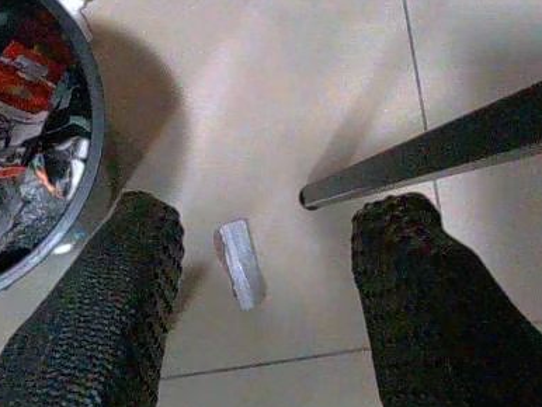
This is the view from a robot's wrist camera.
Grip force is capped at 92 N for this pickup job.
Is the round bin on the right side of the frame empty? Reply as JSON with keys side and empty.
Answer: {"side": "left", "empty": false}
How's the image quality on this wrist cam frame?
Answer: Grainy and a bit soft
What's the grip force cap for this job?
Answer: 92 N
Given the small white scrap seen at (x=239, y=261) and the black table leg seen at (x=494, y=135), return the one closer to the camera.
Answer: the black table leg
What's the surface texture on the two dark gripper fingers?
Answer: They're covered in a bumpy, knobbly texture.
